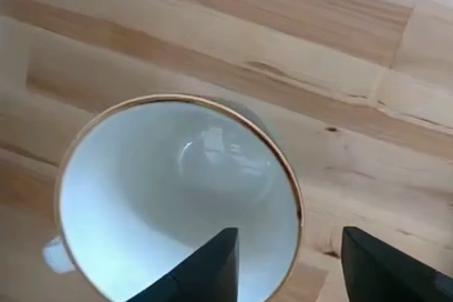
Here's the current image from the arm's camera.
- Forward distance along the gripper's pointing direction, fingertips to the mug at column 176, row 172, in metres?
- Something like 0.127 metres.
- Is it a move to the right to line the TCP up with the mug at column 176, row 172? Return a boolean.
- false
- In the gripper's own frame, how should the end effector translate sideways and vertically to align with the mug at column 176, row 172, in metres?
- It's 0.066 metres to the left and 0.022 metres down in the gripper's frame.
